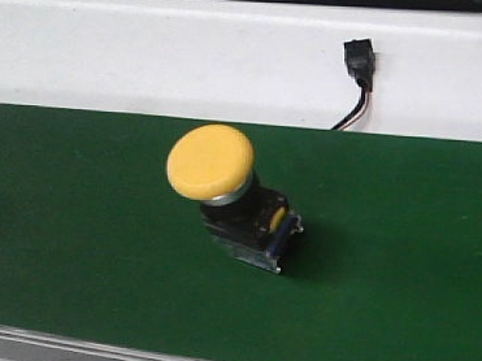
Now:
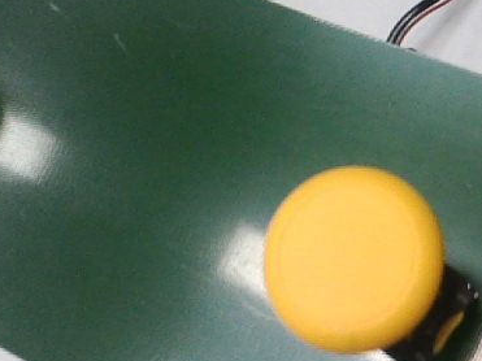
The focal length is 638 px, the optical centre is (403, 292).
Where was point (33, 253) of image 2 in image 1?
[109, 286]
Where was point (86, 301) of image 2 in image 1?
[149, 304]
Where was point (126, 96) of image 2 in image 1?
[161, 188]
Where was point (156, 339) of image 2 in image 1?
[200, 314]
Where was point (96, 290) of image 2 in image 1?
[155, 296]
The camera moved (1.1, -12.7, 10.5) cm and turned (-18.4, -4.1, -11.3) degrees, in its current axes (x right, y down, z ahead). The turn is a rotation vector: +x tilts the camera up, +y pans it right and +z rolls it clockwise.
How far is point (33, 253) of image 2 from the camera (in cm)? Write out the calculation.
Match in image 1: (109, 286)
Lens distortion: small
Corrected for the turn = (109, 286) rotated by (18.4, 4.1, 11.3) degrees = (172, 21)
Shift in y = 21 - 253 = -232 px
Pixels from centre = 21 - 292 = -271 px
Depth = (focal length × move down - pixels from centre × move ahead) / shift = (638 × (-12.7) - (-271) × 10.5) / (-232) = (-8102.6 - (-2845.5)) / (-232) = -5257.1 / (-232) = 22.7 cm
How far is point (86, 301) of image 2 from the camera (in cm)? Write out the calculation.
Match in image 1: (149, 304)
Lens distortion: small
Corrected for the turn = (149, 304) rotated by (18.4, 4.1, 11.3) degrees = (211, 48)
Shift in y = 48 - 301 = -253 px
Pixels from centre = 48 - 292 = -244 px
Depth = (focal length × move down - pixels from centre × move ahead) / shift = (638 × (-12.7) - (-244) × 10.5) / (-253) = (-8102.6 - (-2562)) / (-253) = -5540.6 / (-253) = 21.9 cm
